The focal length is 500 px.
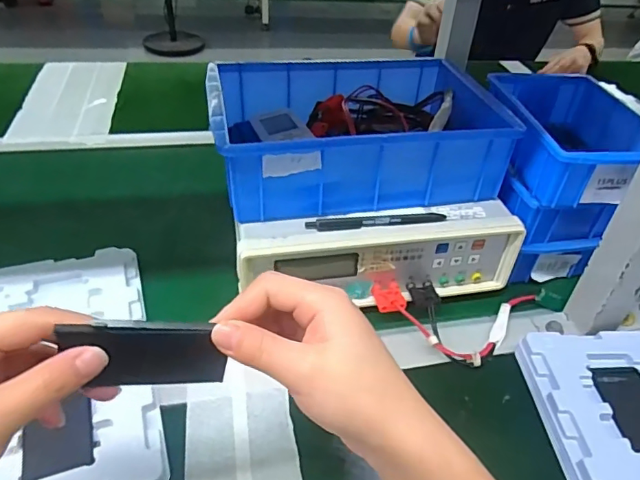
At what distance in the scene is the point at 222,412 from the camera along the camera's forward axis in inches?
17.14

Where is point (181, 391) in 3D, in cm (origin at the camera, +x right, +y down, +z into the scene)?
(-12.3, 13.5, 44.7)

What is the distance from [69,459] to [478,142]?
43.8cm

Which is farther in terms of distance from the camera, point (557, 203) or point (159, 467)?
point (557, 203)

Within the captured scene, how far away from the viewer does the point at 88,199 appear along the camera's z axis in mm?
658

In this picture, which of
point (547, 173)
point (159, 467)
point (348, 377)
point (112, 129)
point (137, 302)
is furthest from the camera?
point (112, 129)

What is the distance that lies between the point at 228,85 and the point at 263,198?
0.602 feet

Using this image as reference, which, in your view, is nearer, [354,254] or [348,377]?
[348,377]

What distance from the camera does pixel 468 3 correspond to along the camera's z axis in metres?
0.710

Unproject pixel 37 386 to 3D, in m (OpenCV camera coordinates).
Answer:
(-0.125, 0.065, 0.226)

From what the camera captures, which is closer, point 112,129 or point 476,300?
point 476,300

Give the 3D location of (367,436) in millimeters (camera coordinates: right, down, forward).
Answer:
(23, 94, 237)

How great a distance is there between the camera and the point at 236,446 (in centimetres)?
41.2

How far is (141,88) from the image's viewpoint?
0.887 meters

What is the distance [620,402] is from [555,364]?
0.196 ft

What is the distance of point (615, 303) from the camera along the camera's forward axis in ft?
1.557

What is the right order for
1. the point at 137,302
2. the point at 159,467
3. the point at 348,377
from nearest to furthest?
the point at 348,377, the point at 159,467, the point at 137,302

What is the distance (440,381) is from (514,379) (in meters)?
0.073

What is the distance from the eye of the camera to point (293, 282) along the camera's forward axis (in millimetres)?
259

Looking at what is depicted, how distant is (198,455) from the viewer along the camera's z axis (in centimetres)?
40.4

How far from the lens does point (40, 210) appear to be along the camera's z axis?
62.3cm

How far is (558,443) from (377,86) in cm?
43.0

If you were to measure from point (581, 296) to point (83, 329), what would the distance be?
0.461 meters
